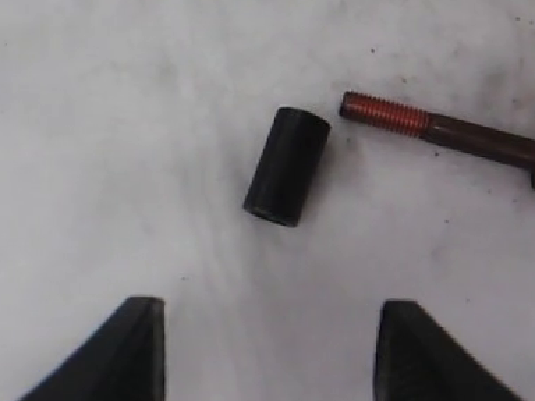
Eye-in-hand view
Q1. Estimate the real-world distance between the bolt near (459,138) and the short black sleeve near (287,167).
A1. approx. 0.05 m

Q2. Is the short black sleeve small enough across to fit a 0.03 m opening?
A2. yes

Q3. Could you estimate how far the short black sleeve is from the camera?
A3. approx. 0.20 m

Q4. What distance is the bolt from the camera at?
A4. approx. 0.21 m

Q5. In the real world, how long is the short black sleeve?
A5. approx. 0.03 m

